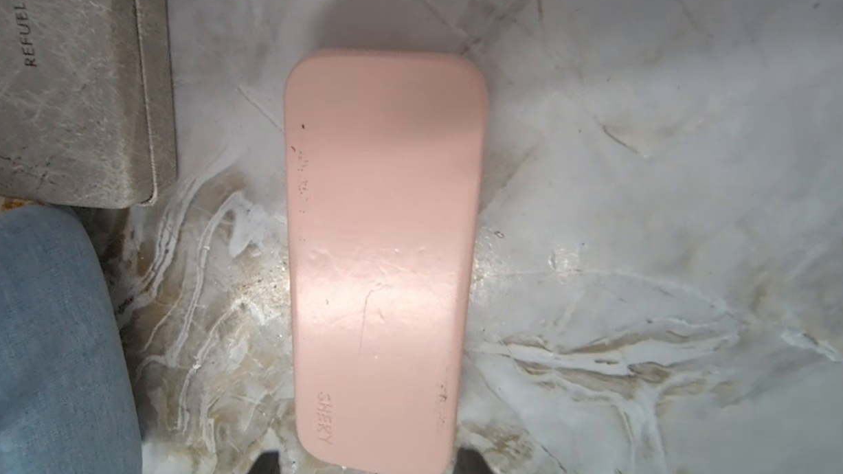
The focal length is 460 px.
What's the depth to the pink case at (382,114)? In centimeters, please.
I'd estimate 15.2 centimeters.
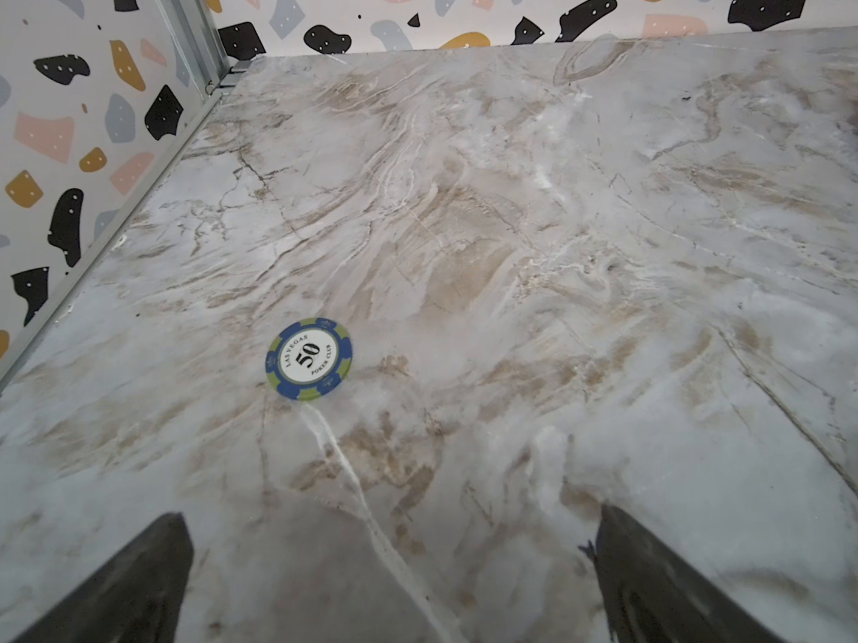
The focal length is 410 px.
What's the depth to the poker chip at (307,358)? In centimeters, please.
I'd estimate 18.4 centimeters.
